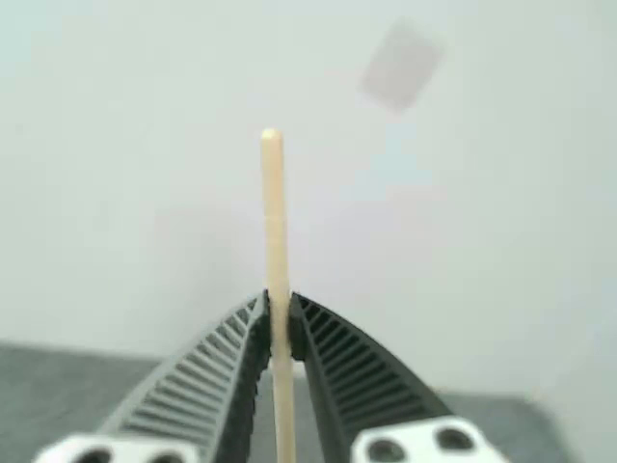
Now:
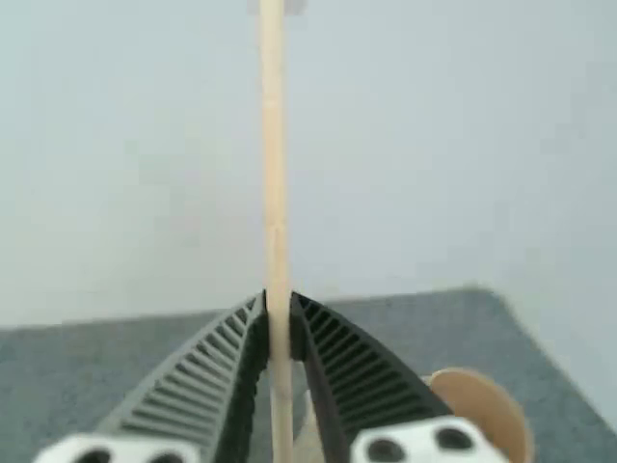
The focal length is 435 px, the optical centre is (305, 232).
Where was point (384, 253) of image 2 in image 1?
[430, 347]
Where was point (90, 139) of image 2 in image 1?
[188, 198]
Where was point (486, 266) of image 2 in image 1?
[531, 378]
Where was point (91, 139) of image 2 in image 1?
[189, 198]
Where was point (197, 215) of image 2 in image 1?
[262, 281]
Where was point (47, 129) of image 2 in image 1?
[155, 185]
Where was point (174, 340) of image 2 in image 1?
hidden
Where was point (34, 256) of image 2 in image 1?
[109, 296]
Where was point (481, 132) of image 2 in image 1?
[539, 242]
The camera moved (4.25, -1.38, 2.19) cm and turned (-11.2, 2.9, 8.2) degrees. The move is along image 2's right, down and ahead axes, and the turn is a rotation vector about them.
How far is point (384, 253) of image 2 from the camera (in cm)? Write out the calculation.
In image 1: (430, 347)
Lens distortion: small
Corrected for the turn = (430, 347) rotated by (11.2, -2.9, -8.2) degrees = (412, 242)
Disparity in x = 412 - 384 = 28 px
Pixels from centre = 412 - 305 = 107 px
Depth = (focal length × move right - pixels from centre × move ahead) / disparity = (435 × 4.25 - 107 × 2.19) / 28 = (1848.75 - 234.33) / 28 = 1614.42 / 28 = 57.7 cm
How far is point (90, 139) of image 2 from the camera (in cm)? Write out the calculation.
In image 1: (188, 198)
Lens distortion: small
Corrected for the turn = (188, 198) rotated by (11.2, -2.9, -8.2) degrees = (150, 129)
Disparity in x = 150 - 90 = 60 px
Pixels from centre = 150 - 305 = -155 px
Depth = (focal length × move right - pixels from centre × move ahead) / disparity = (435 × 4.25 - (-155) × 2.19) / 60 = (1848.75 - (-339.45)) / 60 = 2188.2 / 60 = 36.5 cm
